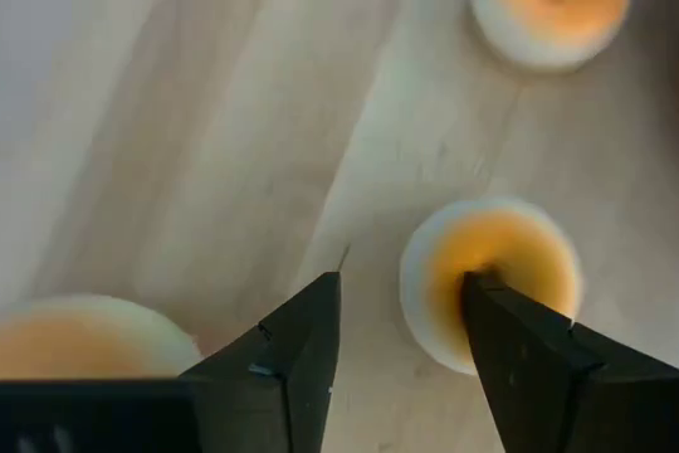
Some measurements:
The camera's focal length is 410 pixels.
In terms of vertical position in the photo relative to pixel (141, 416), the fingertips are further up.
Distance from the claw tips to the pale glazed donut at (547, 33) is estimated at 0.087 metres.
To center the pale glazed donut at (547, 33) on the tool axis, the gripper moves 0.042 metres right and 0.067 metres up.
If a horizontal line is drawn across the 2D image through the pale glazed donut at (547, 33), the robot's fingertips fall below it.
